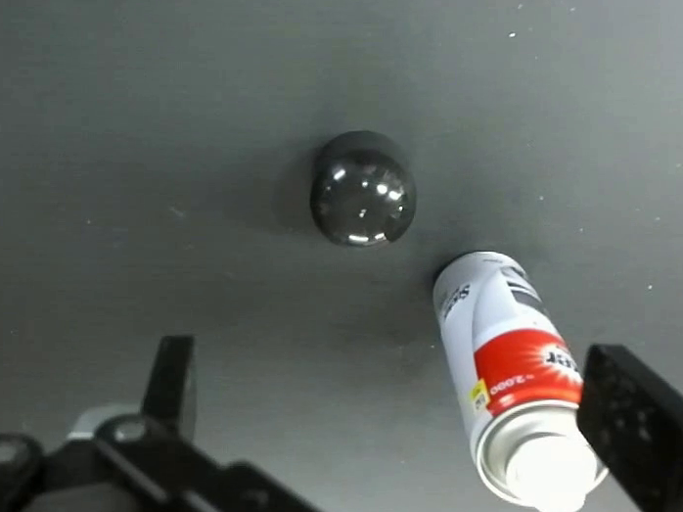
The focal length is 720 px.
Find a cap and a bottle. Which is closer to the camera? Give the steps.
Cap: at (363, 192), depth ≈ 34.1 cm
Bottle: at (509, 350), depth ≈ 30.2 cm
Compare the depths: 30.2 < 34.1
Answer: bottle
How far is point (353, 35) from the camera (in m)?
0.351
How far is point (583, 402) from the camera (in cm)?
16.3
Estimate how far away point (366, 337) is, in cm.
42.6
